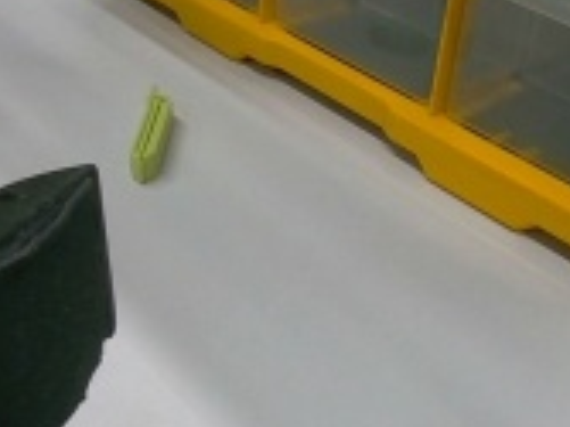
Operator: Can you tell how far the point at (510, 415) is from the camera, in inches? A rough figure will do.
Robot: 9
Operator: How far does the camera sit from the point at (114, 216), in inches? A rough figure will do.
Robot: 12
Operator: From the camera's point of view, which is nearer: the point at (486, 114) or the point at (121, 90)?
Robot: point at (486, 114)
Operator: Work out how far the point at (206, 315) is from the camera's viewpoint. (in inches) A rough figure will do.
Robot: 10
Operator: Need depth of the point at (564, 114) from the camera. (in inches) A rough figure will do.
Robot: 11
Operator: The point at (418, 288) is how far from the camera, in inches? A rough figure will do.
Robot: 11
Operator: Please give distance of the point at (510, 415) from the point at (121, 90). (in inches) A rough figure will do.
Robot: 10
